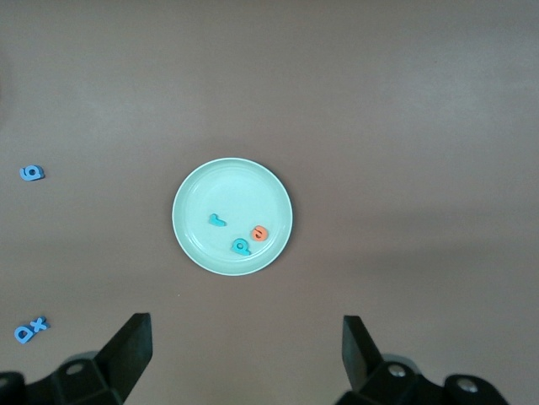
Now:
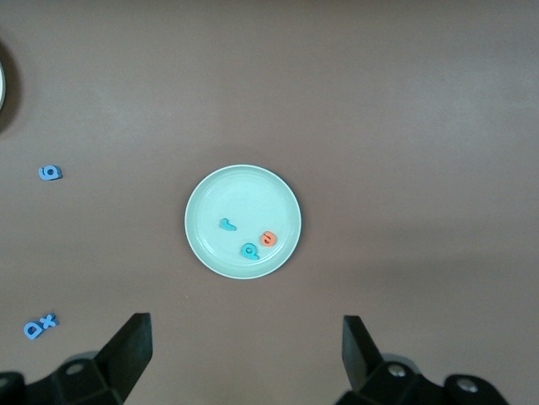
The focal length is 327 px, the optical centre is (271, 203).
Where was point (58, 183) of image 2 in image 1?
[41, 183]
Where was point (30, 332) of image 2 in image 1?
[21, 336]
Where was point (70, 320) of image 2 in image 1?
[61, 322]
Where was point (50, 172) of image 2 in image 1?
[31, 172]
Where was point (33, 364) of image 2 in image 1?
[27, 368]
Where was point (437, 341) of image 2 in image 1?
[436, 332]
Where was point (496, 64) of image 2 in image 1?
[492, 43]
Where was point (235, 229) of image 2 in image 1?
[225, 224]
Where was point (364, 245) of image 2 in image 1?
[358, 237]
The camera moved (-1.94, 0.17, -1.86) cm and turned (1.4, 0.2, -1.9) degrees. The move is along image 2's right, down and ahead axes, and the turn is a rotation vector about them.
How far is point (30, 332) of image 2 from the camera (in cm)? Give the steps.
In image 1: (21, 336)
Lens distortion: small
With the camera's turn undone = (21, 336) rotated by (-1.4, -0.2, 1.9) degrees = (12, 337)
Disparity in x = 12 − 30 = -18 px
Pixels from centre = 12 − 271 = -259 px
Depth = (focal length × move right − pixels from centre × move ahead) ÷ disparity = (327 × (-1.94) − (-259) × (-1.86)) ÷ (-18) = (-634.38 − 481.74) ÷ (-18) = -1116.12 ÷ (-18) = 62.0 cm
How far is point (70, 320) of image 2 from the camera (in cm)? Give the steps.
In image 1: (61, 322)
Lens distortion: small
With the camera's turn undone = (61, 322) rotated by (-1.4, -0.2, 1.9) degrees = (53, 324)
Disparity in x = 53 − 70 = -17 px
Pixels from centre = 53 − 271 = -218 px
Depth = (focal length × move right − pixels from centre × move ahead) ÷ disparity = (327 × (-1.94) − (-218) × (-1.86)) ÷ (-17) = (-634.38 − 405.48) ÷ (-17) = -1039.86 ÷ (-17) = 61.2 cm
